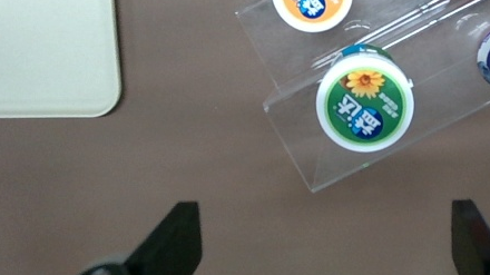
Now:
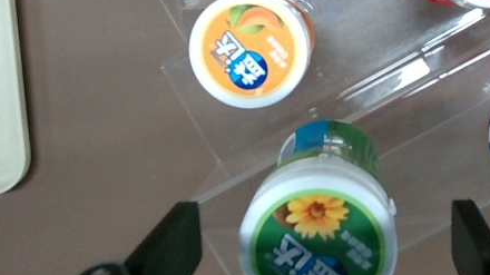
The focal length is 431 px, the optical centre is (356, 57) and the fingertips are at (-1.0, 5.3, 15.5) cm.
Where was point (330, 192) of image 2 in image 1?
[373, 68]
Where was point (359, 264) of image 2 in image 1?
[389, 114]
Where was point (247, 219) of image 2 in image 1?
[323, 85]
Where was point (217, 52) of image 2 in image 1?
out of view
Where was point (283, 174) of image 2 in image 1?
[343, 60]
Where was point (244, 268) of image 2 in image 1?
[319, 114]
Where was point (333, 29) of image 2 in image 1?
out of view
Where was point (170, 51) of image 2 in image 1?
[232, 5]
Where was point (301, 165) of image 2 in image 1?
[354, 55]
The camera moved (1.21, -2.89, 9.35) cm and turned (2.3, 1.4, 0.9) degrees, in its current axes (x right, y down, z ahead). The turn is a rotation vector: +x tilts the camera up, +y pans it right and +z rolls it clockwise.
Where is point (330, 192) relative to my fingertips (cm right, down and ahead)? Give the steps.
In image 1: (373, 68)
Lens distortion: small
Corrected for the turn = (373, 68) rotated by (-2.3, -1.4, -0.9) degrees = (363, 85)
Shift in y = 85 − 192 = -107 px
Pixels from centre = 85 − 57 = 28 px
Depth = (focal length × move down − pixels from centre × move ahead) / shift = (431 × (-2.89) − 28 × 9.35) / (-107) = (-1245.59 − 261.8) / (-107) = -1507.39 / (-107) = 14.1 cm
Right of the camera = (x − centre x) × depth / focal length = (330 − 356) × 14.1 / 431 = -0.9 cm
Down from the camera = (y − centre y) × depth / focal length = (192 − 57) × 14.1 / 431 = 4.4 cm
From the fingertips = (right, down, depth) − fingertips = (-0.9, 4.4, 14.1) − (-1.0, 5.3, 15.5) = (0.1, -0.9, -1.4) cm
Would the fingertips close on that exact spot? maybe
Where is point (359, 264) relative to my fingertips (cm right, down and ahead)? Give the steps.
In image 1: (389, 114)
Lens distortion: small
Corrected for the turn = (389, 114) rotated by (-2.3, -1.4, -0.9) degrees = (380, 131)
Shift in y = 131 − 264 = -133 px
Pixels from centre = 131 − 57 = 74 px
Depth = (focal length × move down − pixels from centre × move ahead) / shift = (431 × (-2.89) − 74 × 9.35) / (-133) = (-1245.59 − 691.9) / (-133) = -1937.49 / (-133) = 14.6 cm
Right of the camera = (x − centre x) × depth / focal length = (359 − 356) × 14.6 / 431 = 0.1 cm
Down from the camera = (y − centre y) × depth / focal length = (264 − 57) × 14.6 / 431 = 7.0 cm
From the fingertips = (right, down, depth) − fingertips = (0.1, 7.0, 14.6) − (-1.0, 5.3, 15.5) = (1.1, 1.7, -0.9) cm
Would the fingertips close on that exact spot? maybe
